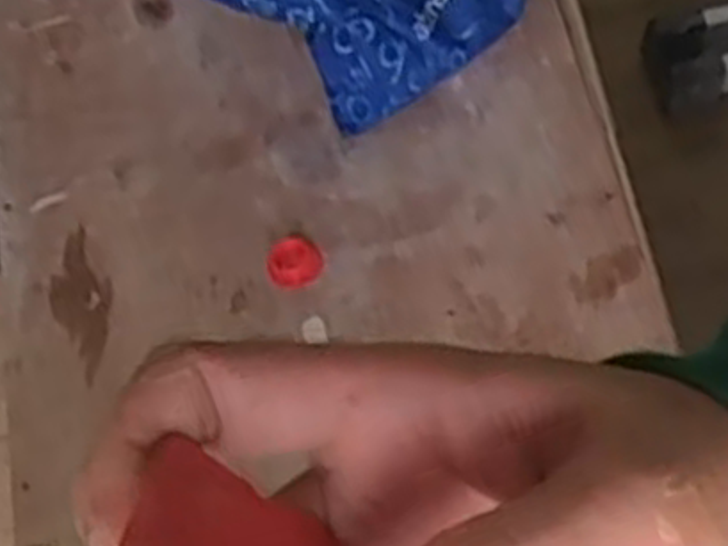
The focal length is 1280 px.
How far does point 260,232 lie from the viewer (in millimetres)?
1024

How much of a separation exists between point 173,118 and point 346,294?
9.40 inches

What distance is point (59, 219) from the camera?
106.3 cm

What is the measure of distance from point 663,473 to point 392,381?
0.047m

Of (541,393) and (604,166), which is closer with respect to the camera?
(541,393)

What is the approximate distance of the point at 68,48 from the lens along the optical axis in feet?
3.704

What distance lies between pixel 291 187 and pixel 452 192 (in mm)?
130

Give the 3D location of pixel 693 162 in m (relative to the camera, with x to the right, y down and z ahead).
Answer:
(0.415, -0.140, 1.579)

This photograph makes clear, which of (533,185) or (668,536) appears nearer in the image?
(668,536)

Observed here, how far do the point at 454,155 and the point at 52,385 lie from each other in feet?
1.182

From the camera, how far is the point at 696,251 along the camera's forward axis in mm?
1525

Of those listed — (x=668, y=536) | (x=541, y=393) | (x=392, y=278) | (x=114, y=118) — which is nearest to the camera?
(x=668, y=536)

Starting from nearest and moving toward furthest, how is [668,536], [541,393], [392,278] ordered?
[668,536]
[541,393]
[392,278]

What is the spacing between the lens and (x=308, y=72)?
3.579 ft

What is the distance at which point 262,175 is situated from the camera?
1.043 meters

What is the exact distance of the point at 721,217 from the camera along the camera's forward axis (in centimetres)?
154.5

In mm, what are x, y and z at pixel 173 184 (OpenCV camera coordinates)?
(-154, -73, 1077)

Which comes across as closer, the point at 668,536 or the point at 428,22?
the point at 668,536

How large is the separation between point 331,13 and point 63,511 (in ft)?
1.364

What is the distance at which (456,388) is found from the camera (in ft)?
0.683

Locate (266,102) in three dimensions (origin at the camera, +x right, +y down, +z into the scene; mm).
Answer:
(-80, -144, 1097)

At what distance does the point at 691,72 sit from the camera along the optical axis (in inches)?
60.73

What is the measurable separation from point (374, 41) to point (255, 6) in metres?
0.097
